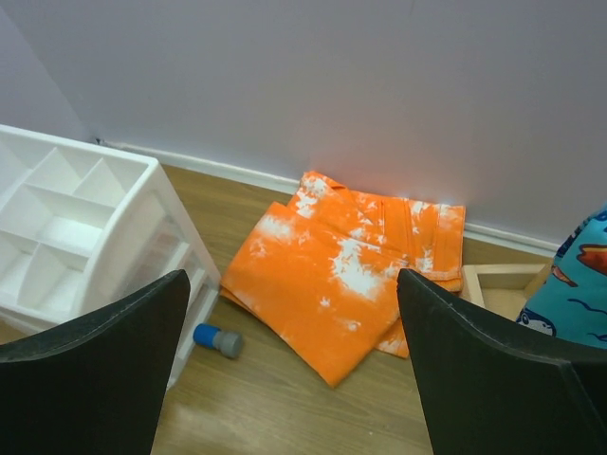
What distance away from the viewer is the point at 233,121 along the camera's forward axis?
635mm

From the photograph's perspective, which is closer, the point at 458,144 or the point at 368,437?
the point at 368,437

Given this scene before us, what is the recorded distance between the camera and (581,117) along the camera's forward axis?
0.422m

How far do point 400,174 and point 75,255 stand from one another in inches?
17.96

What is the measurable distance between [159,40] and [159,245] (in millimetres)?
337

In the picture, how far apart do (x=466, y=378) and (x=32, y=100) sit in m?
0.861

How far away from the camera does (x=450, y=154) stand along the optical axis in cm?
53.0

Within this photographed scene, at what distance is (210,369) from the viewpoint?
20.02 inches

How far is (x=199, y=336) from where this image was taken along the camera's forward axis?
511 millimetres

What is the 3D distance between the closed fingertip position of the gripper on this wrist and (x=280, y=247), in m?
0.425

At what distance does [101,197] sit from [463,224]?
497mm

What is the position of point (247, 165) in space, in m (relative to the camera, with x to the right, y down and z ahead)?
(-0.113, -0.123, 0.715)

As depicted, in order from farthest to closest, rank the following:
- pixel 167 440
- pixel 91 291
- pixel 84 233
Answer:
pixel 167 440
pixel 84 233
pixel 91 291

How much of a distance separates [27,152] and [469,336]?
1.686 ft

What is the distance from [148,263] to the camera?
15.64 inches

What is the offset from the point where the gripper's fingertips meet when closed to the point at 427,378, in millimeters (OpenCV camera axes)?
(43, 26, -37)

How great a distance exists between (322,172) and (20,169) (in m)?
0.432

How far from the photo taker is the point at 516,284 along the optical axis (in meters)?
0.524

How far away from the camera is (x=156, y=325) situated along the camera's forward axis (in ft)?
0.387

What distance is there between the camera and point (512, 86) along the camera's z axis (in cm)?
42.4

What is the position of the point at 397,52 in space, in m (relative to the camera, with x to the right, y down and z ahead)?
(0.109, -0.211, 0.440)

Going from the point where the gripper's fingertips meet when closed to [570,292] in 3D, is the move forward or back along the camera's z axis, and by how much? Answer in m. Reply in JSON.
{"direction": "forward", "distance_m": 0.111}

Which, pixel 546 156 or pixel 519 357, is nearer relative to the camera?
pixel 519 357

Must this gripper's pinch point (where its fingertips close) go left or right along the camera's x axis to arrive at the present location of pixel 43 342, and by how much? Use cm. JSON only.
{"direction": "left", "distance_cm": 5.1}

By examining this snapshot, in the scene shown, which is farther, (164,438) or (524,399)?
(164,438)

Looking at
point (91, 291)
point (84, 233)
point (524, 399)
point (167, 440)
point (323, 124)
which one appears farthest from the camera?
point (323, 124)

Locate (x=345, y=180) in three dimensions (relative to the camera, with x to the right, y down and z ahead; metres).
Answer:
(0.069, -0.085, 0.649)
